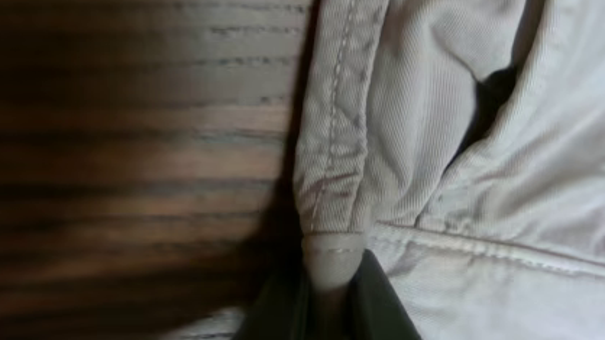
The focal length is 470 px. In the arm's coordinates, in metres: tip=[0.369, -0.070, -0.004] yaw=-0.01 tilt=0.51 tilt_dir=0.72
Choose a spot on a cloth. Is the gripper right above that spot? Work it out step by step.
Cloth: pixel (575, 224)
Going straight down, the gripper lands at: (320, 264)
Error right in the image ≈ 0.083 m
Error up in the image ≈ -0.006 m, ignoring height (the point only appears above the landing spot because of the viewpoint)
Image right, in the arm's axes = (cos(yaw), sin(yaw)) = (cos(-0.01), sin(-0.01)) = (1.000, -0.010)
Image up, in the arm's axes = (-sin(yaw), cos(yaw)) = (0.010, 1.000)
Move = error right × image right + error up × image up = 0.083 × (1.000, -0.010) + (-0.006) × (0.010, 1.000) = (0.083, -0.007) m
Goal = tip + move = (0.369, -0.070) + (0.083, -0.007) = (0.452, -0.077) m
Distance to move = √(0.083² + (-0.007)²) = 0.083 m
Lined up (within 0.02 m)? 0.083 ≥ 0.02, so no
